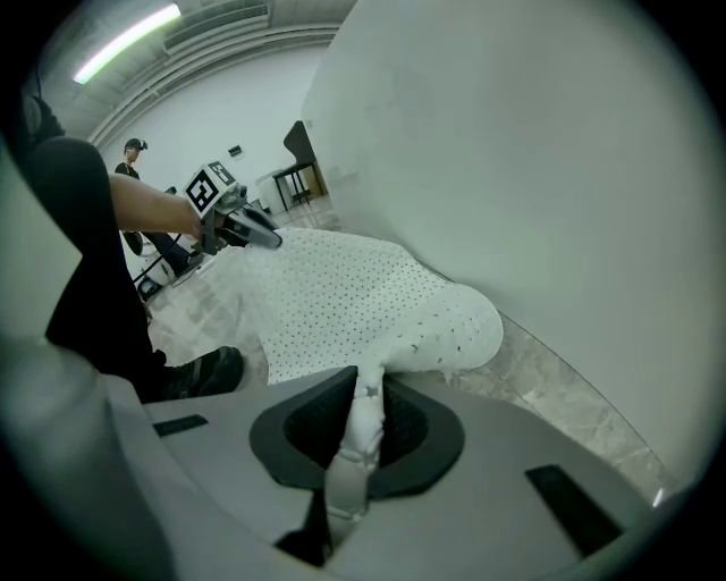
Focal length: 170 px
Q1. Tell me if the point at (x=473, y=182) is beyond 32 centimeters from the camera. Write 1 for yes and 0 for no.
A1. 0

Q2. Tell me if the point at (x=466, y=230) is beyond 13 centimeters from the camera. Write 1 for yes and 0 for no.
A2. 1

Q3. Tell me if the point at (x=332, y=211) is beyond 200 centimeters from the camera. Write 1 for yes and 0 for no.
A3. 0

Q4. Tell me if the point at (x=394, y=216) is beyond 30 centimeters from the camera. Write 1 for yes and 0 for no.
A4. 1

